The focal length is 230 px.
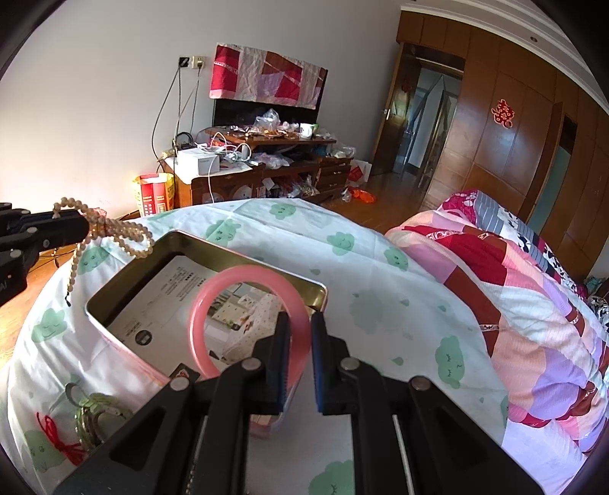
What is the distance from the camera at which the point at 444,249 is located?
0.508 metres

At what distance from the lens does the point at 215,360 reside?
18.9 cm

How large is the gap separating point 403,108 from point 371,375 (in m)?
3.796

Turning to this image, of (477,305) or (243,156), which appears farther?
(243,156)

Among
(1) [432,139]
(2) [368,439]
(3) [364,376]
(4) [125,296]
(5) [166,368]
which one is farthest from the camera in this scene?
(1) [432,139]

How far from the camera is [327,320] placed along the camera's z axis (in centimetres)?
25.3

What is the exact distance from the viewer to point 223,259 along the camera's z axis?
25.8 cm

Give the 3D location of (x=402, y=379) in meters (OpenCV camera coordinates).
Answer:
(0.108, 0.124, 0.201)

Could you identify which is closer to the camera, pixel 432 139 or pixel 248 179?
pixel 248 179

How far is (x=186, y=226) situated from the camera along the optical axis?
327mm

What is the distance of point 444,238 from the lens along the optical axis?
0.640m

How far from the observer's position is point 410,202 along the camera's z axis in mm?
2674

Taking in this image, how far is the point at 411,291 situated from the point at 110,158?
1.518m

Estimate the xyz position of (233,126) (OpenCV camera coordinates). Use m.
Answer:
(-0.406, -0.840, 1.261)

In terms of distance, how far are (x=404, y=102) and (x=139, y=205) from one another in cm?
350.0

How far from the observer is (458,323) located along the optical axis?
0.857ft

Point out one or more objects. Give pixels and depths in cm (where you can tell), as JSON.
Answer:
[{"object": "glossy pink bangle", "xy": [247, 320]}, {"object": "open tin", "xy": [113, 281], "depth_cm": 17.9}]

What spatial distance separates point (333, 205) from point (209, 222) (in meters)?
1.717
